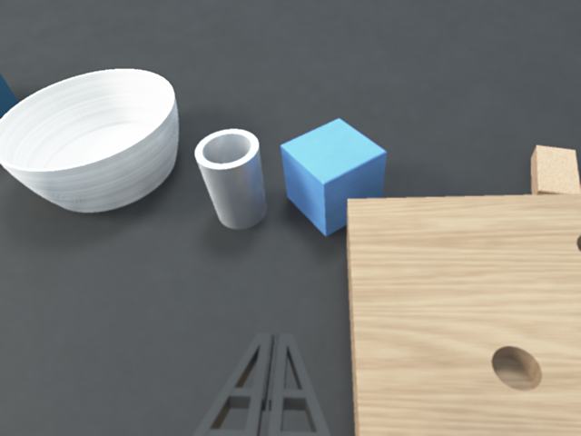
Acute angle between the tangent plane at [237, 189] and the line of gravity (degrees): 2°
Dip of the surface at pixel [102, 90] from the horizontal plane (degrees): 80°
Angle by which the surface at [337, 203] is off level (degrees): 90°
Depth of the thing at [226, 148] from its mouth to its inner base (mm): 57 millimeters
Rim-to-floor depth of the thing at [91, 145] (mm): 49 millimeters
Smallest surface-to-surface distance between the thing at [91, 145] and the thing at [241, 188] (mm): 46 millimeters
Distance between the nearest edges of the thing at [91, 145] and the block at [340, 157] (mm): 95 millimeters
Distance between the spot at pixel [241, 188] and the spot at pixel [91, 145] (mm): 194 millimeters
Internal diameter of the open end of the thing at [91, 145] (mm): 139 millimeters
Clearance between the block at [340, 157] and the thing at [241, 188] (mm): 16 millimeters
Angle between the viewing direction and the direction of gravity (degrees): 43°
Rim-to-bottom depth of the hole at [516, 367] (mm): 12 millimeters
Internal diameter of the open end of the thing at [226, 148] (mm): 33 millimeters
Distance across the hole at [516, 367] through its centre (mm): 19 millimeters
